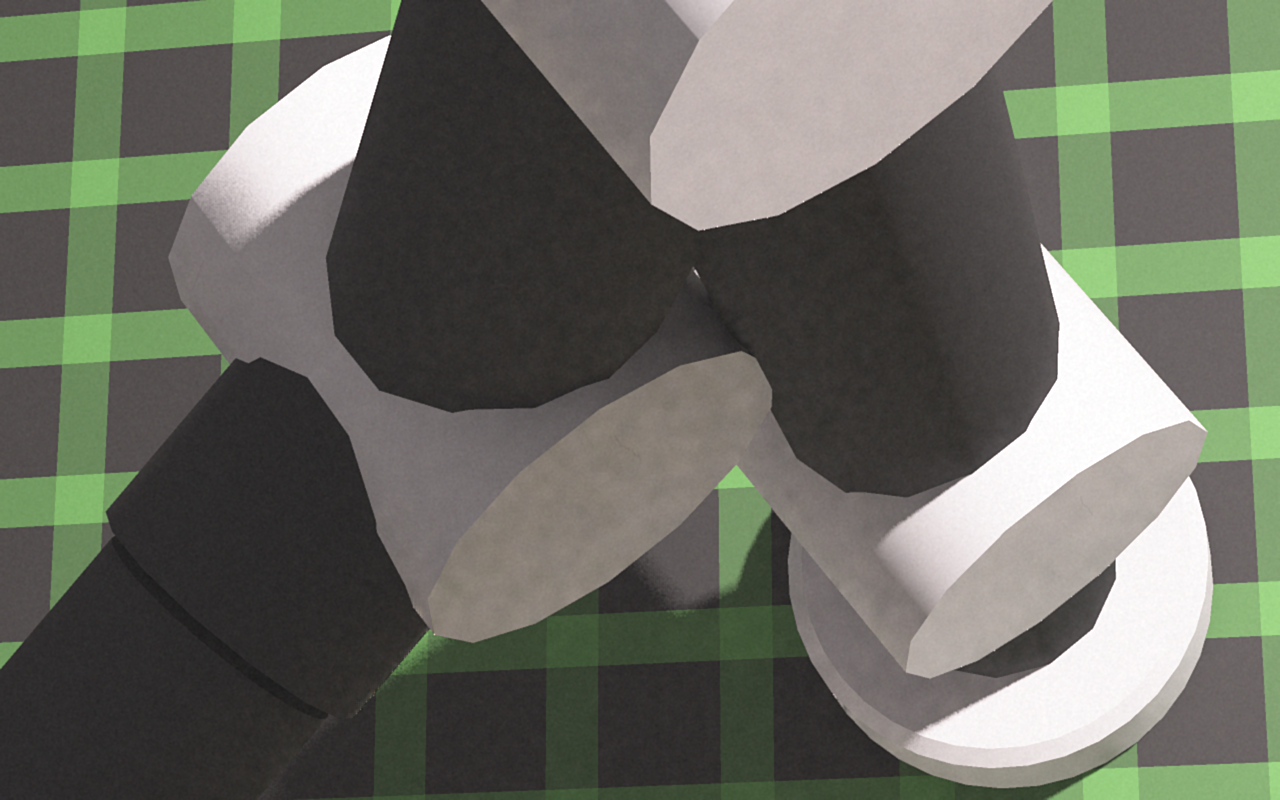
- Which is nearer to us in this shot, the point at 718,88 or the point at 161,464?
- The point at 718,88.
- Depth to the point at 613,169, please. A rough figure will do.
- Roughly 20in.
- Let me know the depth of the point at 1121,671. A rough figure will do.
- Roughly 33in.
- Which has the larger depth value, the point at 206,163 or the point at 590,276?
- The point at 206,163.
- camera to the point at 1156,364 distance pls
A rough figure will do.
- Roughly 35in.
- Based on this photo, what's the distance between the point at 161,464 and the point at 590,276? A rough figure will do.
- Roughly 5in.
